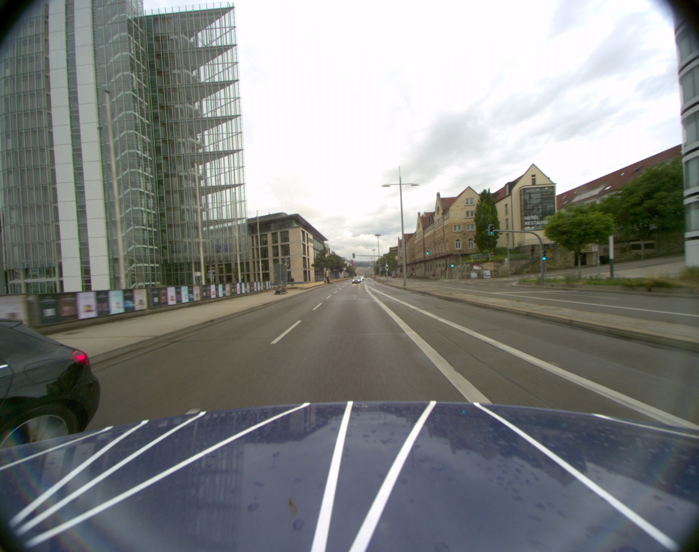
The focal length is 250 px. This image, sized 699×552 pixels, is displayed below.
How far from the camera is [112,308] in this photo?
8884 mm

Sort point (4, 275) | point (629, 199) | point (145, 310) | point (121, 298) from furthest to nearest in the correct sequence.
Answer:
point (4, 275) > point (629, 199) > point (145, 310) > point (121, 298)

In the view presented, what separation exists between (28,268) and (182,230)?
29777 millimetres

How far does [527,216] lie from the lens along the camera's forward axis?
4622 cm

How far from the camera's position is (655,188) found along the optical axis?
130 ft

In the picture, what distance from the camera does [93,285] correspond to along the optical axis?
47.8 m

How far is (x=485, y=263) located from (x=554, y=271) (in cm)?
990

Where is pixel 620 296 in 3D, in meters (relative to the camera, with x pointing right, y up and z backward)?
(15.94, -1.03, -14.54)

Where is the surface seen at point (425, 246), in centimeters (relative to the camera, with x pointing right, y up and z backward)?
(2395, 1033, -7842)

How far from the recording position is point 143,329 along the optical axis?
793cm

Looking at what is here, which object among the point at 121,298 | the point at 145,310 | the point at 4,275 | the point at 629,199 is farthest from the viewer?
the point at 4,275

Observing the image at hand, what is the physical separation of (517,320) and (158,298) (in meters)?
14.6

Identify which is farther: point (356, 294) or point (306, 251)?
point (306, 251)

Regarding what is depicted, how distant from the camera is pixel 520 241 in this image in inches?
1880

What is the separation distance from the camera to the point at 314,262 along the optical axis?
78.3 metres

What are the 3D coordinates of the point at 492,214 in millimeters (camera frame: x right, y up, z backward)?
(27023, 12328, -46837)

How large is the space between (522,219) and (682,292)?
39.6 m

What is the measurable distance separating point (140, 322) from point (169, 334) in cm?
329

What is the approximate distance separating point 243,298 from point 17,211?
215 feet

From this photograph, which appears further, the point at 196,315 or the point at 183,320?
the point at 196,315

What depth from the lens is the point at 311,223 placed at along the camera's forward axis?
259ft

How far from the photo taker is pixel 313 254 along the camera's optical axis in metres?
77.5
